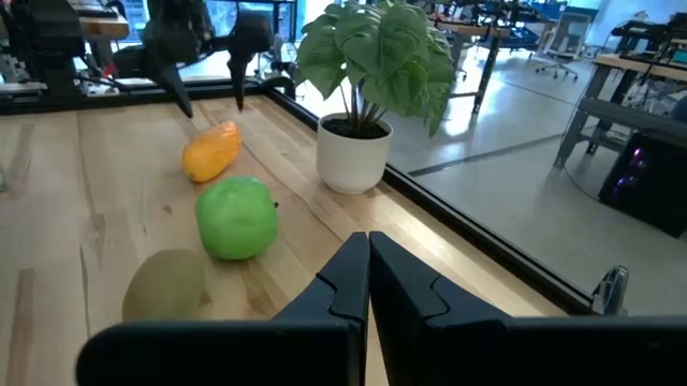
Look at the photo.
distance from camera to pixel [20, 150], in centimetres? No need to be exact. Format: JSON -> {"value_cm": 47}
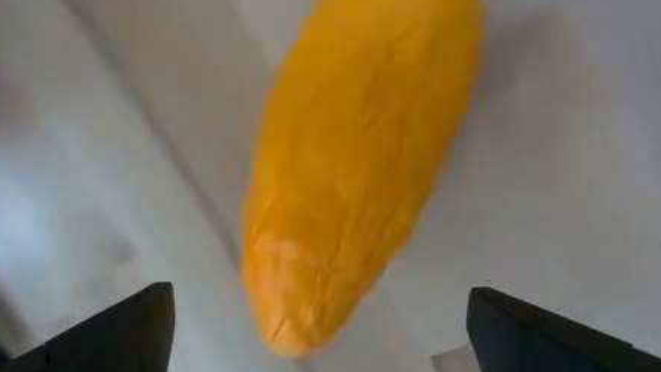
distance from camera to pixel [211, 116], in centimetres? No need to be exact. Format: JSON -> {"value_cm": 17}
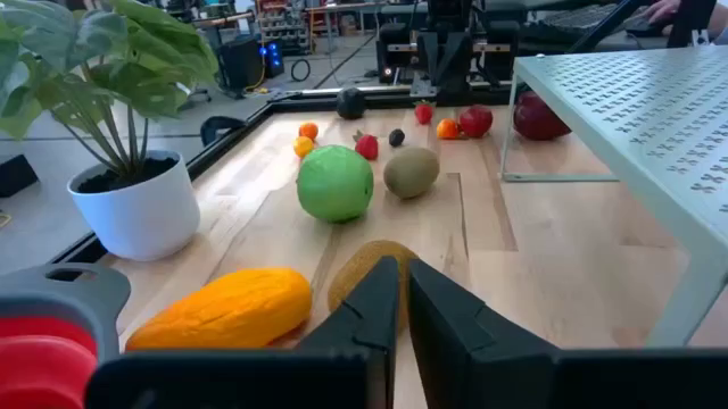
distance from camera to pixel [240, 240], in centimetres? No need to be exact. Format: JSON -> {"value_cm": 30}
